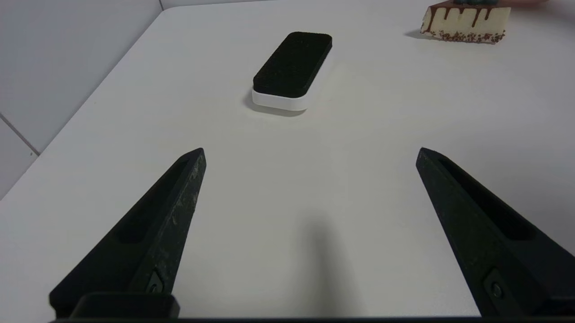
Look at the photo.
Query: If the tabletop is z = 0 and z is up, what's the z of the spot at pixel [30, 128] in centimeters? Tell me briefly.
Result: Its height is 2.2 centimeters.
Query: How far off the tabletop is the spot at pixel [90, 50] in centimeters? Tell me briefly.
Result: It's 3.5 centimeters up.
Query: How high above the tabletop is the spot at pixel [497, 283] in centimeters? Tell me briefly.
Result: Its height is 9.3 centimeters.
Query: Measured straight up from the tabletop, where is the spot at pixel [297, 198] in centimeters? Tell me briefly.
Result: Its height is 0.0 centimeters.
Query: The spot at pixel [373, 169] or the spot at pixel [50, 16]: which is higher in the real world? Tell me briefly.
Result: It's the spot at pixel [50, 16].
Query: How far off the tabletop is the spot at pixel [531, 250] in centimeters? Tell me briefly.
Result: Its height is 10.3 centimeters.
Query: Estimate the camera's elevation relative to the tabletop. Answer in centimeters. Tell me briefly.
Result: The camera is at 17.3 centimeters.
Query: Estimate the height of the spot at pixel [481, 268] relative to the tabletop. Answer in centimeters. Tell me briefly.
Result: Its height is 8.9 centimeters.
